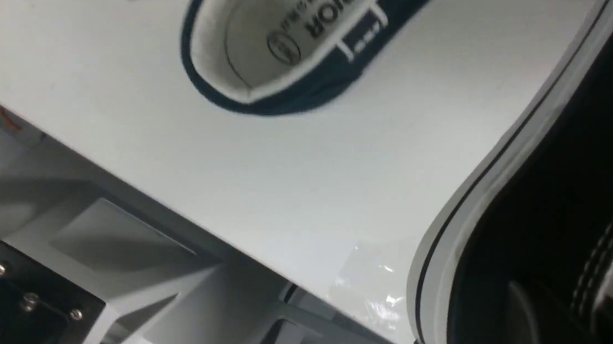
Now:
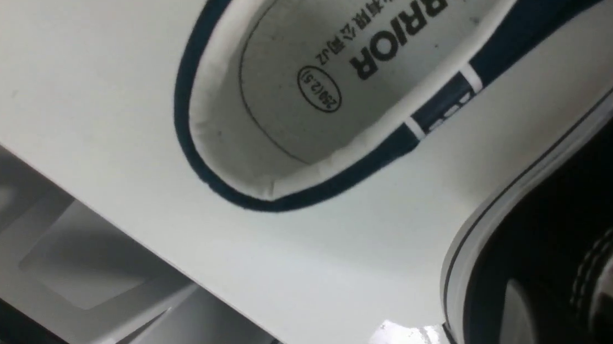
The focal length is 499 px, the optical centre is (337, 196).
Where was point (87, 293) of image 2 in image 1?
[106, 271]
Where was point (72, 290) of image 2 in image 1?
[94, 267]
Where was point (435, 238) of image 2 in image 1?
[386, 170]
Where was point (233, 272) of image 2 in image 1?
[230, 215]
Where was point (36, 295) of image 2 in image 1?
[66, 263]
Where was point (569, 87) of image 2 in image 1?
[469, 40]
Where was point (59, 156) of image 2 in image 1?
[90, 129]
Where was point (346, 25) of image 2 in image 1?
[300, 1]
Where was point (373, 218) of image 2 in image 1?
[336, 158]
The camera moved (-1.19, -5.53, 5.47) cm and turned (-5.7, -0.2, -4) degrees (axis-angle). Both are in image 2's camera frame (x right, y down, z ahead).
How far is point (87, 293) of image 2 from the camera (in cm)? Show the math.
In image 1: (106, 271)
Lens distortion: small
With the camera's turn undone = (106, 271) rotated by (5.7, 0.2, 4) degrees = (107, 205)
Disparity in y = 205 − 293 = -88 px
Pixels from centre = 205 − 196 = 9 px
Depth = (focal length × move down − pixels from centre × move ahead) ÷ disparity = (499 × (-5.53) − 9 × 5.47) ÷ (-88) = (-2759.47 − 49.23) ÷ (-88) = -2808.7 ÷ (-88) = 31.9 cm
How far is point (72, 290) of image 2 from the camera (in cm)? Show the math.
In image 1: (94, 267)
Lens distortion: small
With the camera's turn undone = (94, 267) rotated by (5.7, 0.2, 4) degrees = (95, 200)
Disparity in y = 200 − 290 = -90 px
Pixels from centre = 200 − 196 = 4 px
Depth = (focal length × move down − pixels from centre × move ahead) ÷ disparity = (499 × (-5.53) − 4 × 5.47) ÷ (-90) = (-2759.47 − 21.88) ÷ (-90) = -2781.35 ÷ (-90) = 30.9 cm
